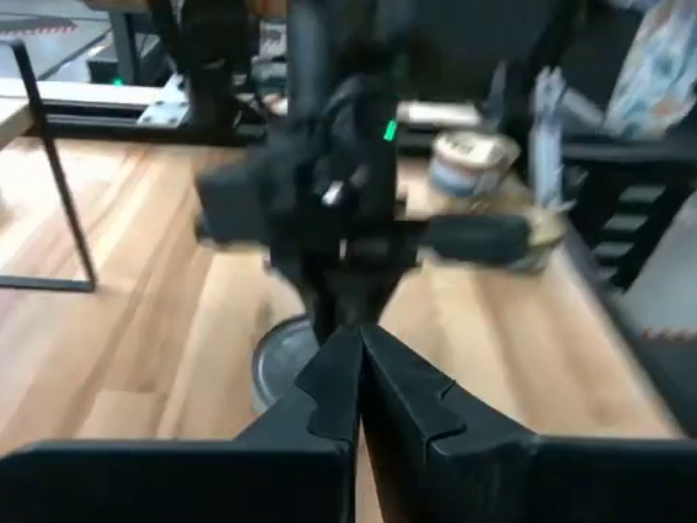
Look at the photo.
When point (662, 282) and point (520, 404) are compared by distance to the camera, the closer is point (520, 404).
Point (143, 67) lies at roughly 172.6cm from the camera.
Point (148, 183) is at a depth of 47.7cm.
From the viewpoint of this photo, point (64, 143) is 52.8cm away.
